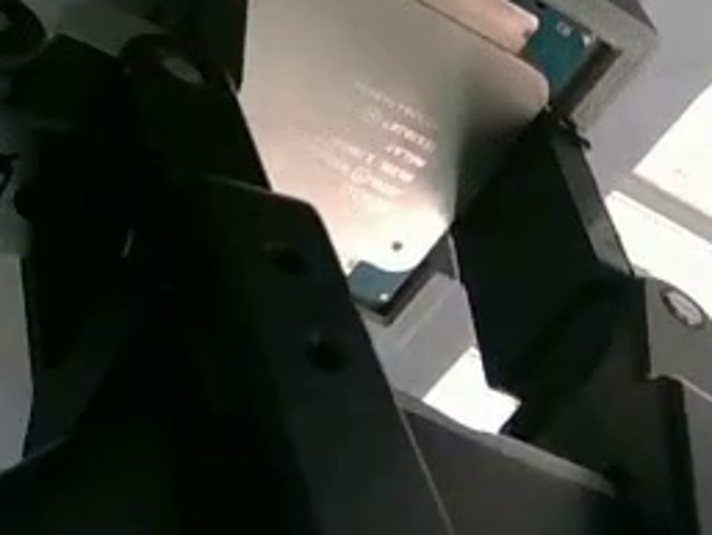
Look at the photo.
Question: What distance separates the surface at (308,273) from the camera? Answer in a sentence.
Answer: The distance between the camera and the surface at (308,273) comes out to 8.8 centimeters.

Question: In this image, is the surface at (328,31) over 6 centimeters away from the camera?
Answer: Yes.

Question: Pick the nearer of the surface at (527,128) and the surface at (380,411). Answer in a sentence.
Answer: Between the surface at (527,128) and the surface at (380,411), the one that comes first in depth is the surface at (380,411).

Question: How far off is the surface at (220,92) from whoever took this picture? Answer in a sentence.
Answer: As far as I can tell, the surface at (220,92) is 10.9 centimeters from the camera.

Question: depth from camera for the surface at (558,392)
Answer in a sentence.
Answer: The estimated depth of the surface at (558,392) from the camera is 12.2 centimeters.

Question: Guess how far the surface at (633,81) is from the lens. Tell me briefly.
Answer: The surface at (633,81) is at a depth of 16.2 centimeters.

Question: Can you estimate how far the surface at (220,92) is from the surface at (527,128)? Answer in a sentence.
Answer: The 3D distance between the surface at (527,128) and the surface at (220,92) comes to 5.3 centimeters.

